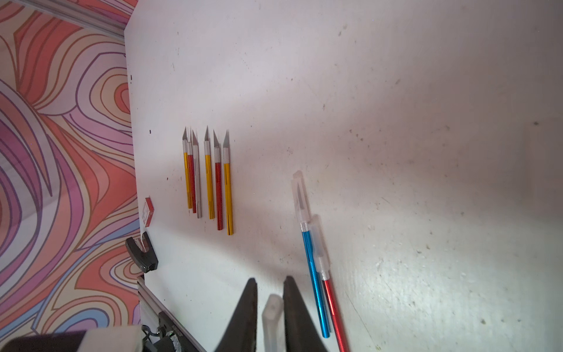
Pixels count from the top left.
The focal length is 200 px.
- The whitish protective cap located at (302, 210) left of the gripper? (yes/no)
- No.
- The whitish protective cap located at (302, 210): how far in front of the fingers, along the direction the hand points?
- ~9.6 cm.
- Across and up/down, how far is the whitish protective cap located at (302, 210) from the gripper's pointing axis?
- Right by 2.8 cm; down by 2.7 cm.
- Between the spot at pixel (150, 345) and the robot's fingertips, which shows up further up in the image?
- The robot's fingertips.
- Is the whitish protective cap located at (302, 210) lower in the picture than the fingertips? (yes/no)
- No.
